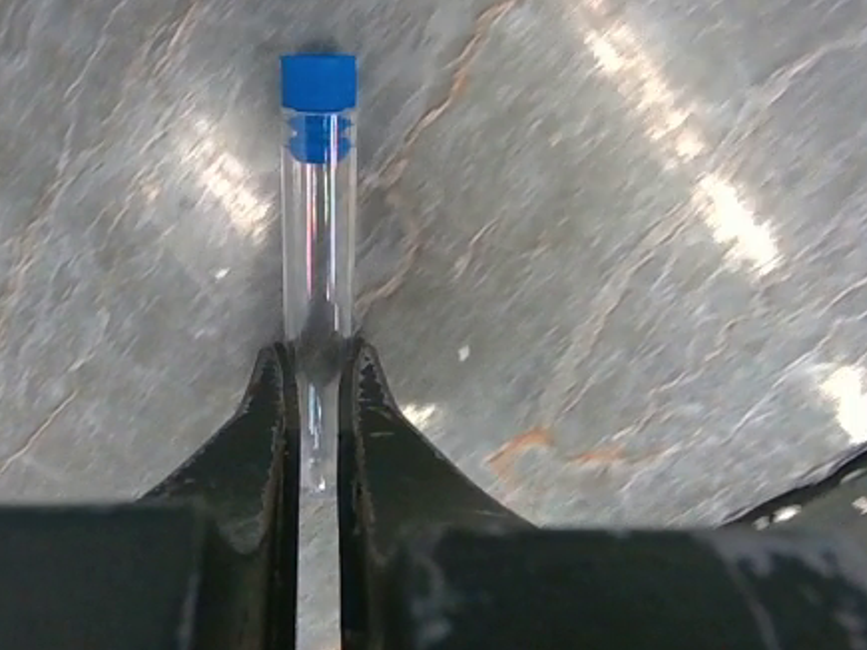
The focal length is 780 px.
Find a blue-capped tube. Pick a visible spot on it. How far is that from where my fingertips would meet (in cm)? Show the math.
Where the fingertips would meet: at (325, 368), depth ≈ 14.9 cm
Blue-capped tube: at (319, 82), depth ≈ 12.6 cm
Ahead = object depth - fingertip depth = 12.6 - 14.9 = -2.3 cm
Right of the fingertips ≈ -0.1 cm
Down from the fingertips ≈ -4.9 cm
Straight-line distance = √(ahead² + right² + down²) = √((-2.3)² + (-0.1)² + (-4.9)²) = 5.4 cm
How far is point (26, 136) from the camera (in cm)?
14.2
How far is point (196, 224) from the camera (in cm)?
14.6
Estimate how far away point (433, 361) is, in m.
0.151
